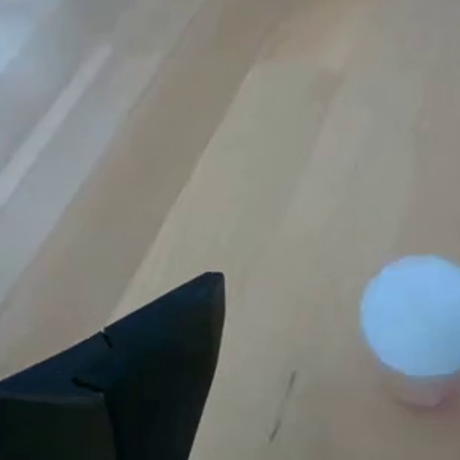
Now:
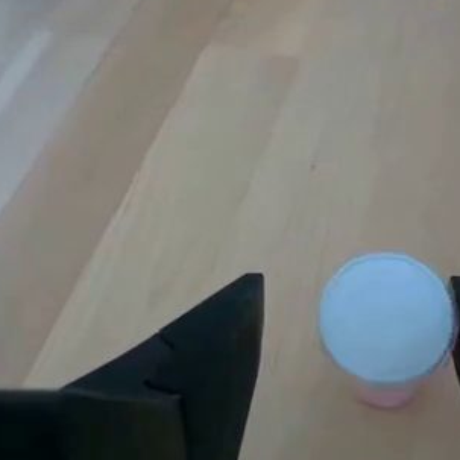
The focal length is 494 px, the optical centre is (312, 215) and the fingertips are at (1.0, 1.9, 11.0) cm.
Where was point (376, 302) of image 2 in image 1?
[414, 301]
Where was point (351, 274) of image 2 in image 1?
[388, 275]
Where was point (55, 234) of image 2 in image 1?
[109, 238]
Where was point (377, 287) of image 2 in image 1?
[415, 287]
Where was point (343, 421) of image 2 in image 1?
[382, 417]
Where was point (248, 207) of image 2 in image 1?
[289, 214]
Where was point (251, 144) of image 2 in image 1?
[294, 155]
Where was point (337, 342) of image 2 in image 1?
[380, 340]
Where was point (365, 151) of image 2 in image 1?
[404, 162]
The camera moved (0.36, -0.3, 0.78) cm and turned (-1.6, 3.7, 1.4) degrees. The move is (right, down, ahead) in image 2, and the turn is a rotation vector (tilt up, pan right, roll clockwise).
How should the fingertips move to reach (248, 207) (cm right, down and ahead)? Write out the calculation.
Same point in image 1: (289, 214)
Lens distortion: small
Corrected for the turn = (289, 214) rotated by (1.6, -3.7, -1.4) degrees = (257, 201)
Disparity in x = 257 − 248 = 9 px, too small to triangulate
Depth ≈ 18.3 cm
Right of the camera = (x − centre x) × depth ÷ focal length = (248 − 312) × 18.3 ÷ 494 = -2.4 cm
Down from the camera = (y − centre y) × depth ÷ focal length = (207 − 215) × 18.3 ÷ 494 = -0.3 cm
Offset = (right, down, depth) − fingertips = (-2.4, -0.3, 18.3) − (1.0, 1.9, 11.0) = (-3.4, -2.2, 7.3) cm
Between the fingers? no
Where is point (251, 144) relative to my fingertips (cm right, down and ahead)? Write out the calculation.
Same point in image 1: (294, 155)
Lens distortion: small
Corrected for the turn = (294, 155) rotated by (1.6, -3.7, -1.4) degrees = (260, 141)
Disparity in x = 260 − 251 = 9 px, too small to triangulate
Depth ≈ 19.7 cm
Right of the camera = (x − centre x) × depth ÷ focal length = (251 − 312) × 19.7 ÷ 494 = -2.4 cm
Down from the camera = (y − centre y) × depth ÷ focal length = (144 − 215) × 19.7 ÷ 494 = -2.8 cm
Offset = (right, down, depth) − fingertips = (-2.4, -2.8, 19.7) − (1.0, 1.9, 11.0) = (-3.4, -4.7, 8.7) cm
Between the fingers? no
